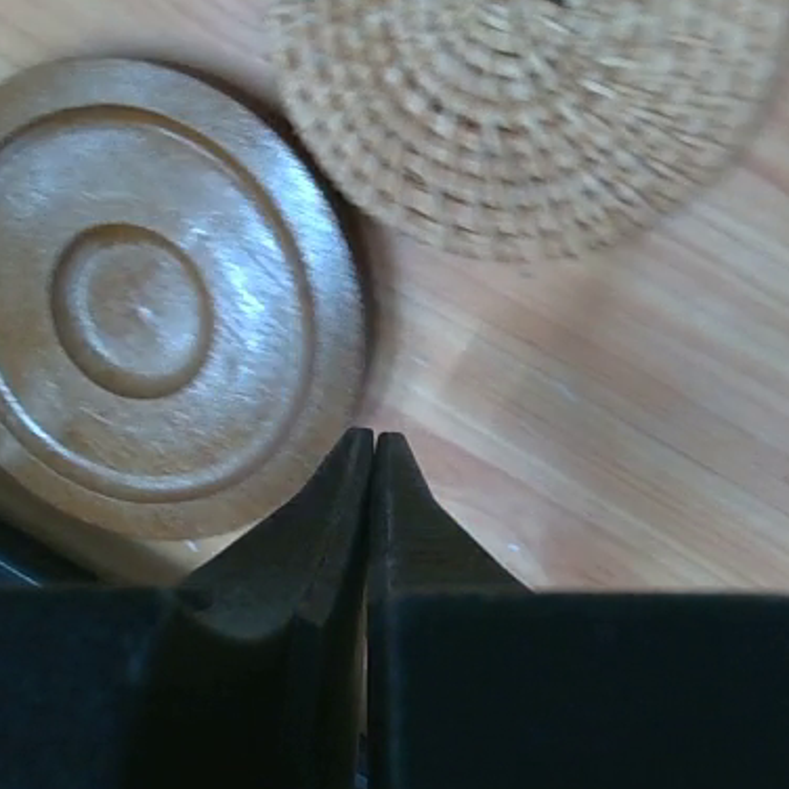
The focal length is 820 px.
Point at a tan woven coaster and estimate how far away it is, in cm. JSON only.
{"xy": [529, 36], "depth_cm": 15.0}
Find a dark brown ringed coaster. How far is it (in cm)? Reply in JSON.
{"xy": [143, 309], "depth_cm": 18.7}
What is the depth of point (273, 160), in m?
0.163
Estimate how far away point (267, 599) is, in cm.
7.5
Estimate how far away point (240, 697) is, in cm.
4.6
